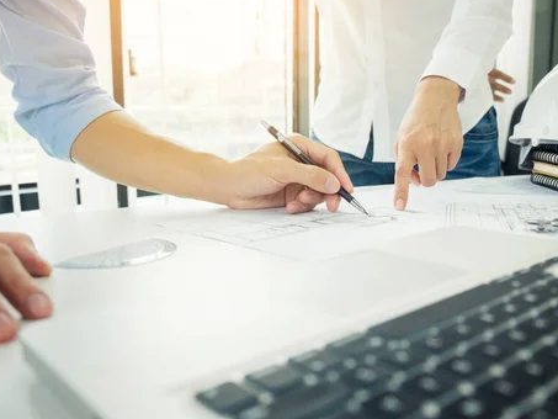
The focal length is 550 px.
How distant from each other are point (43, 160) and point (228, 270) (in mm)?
1422

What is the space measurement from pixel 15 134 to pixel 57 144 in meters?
1.32

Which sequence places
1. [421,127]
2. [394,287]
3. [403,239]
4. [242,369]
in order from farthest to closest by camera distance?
1. [421,127]
2. [403,239]
3. [394,287]
4. [242,369]

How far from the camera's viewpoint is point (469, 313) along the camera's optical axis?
11.7 inches

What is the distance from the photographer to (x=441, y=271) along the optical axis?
43cm

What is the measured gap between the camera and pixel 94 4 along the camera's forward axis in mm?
1668

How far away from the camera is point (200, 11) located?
2.09 metres

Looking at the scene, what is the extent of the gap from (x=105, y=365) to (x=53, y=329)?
0.07 m

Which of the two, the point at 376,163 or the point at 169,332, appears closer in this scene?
the point at 169,332

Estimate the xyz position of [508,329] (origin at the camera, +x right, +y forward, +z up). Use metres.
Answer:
(0.12, 0.27, -0.06)

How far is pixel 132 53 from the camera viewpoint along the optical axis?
6.12 ft

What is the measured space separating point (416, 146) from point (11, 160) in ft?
5.37

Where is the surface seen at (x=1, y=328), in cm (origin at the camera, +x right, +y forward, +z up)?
(-16, 33, -7)

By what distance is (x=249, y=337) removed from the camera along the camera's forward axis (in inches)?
12.0

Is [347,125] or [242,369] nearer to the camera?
[242,369]

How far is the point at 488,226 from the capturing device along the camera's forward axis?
655 millimetres

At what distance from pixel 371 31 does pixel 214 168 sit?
0.58 metres

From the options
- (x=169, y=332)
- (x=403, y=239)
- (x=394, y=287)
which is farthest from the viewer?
(x=403, y=239)

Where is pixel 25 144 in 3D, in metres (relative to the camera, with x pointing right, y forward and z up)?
(-0.89, 1.97, 0.23)

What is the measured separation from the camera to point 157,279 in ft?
1.45

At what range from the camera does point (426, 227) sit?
0.64 meters

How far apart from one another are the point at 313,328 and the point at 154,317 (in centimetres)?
10

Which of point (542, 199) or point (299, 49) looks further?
point (299, 49)
